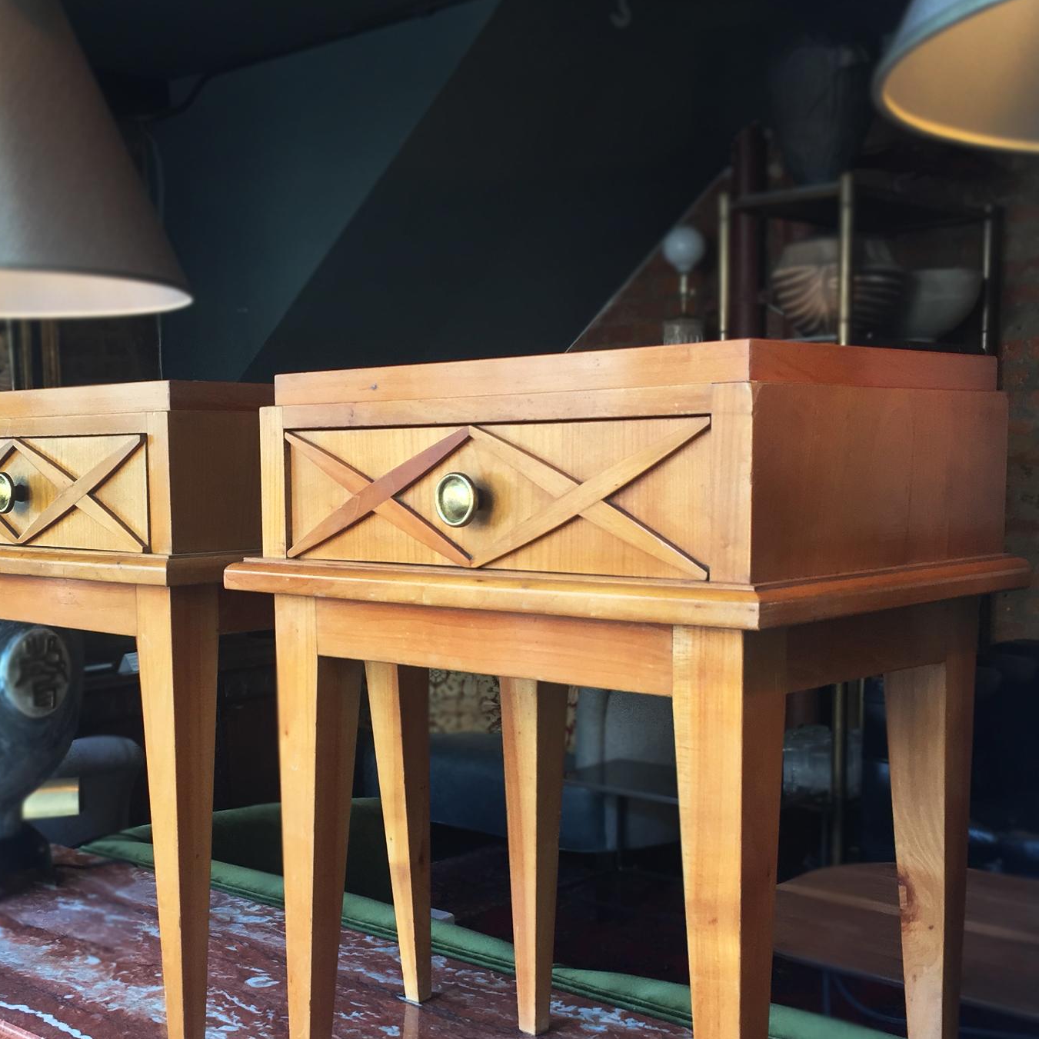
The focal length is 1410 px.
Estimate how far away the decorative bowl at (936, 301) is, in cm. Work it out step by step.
Endpoints: (904, 303), (977, 303)
Real size ≈ 20.2 cm
Size in the image = 977 - 904 = 73 px
Depth = focal length × real size / size in the image = 1410 × 20.2 / 73 = 390.2 cm
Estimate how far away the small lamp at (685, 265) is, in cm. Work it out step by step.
Endpoints: (683, 224), (683, 344)
Real size ≈ 38.4 cm
Size in the image = 344 - 224 = 120 px
Depth = focal length × real size / size in the image = 1410 × 38.4 / 120 = 451.2 cm
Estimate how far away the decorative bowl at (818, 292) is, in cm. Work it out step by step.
Endpoints: (769, 281), (905, 281)
Real size ≈ 36.6 cm
Size in the image = 905 - 769 = 136 px
Depth = focal length × real size / size in the image = 1410 × 36.6 / 136 = 379.5 cm
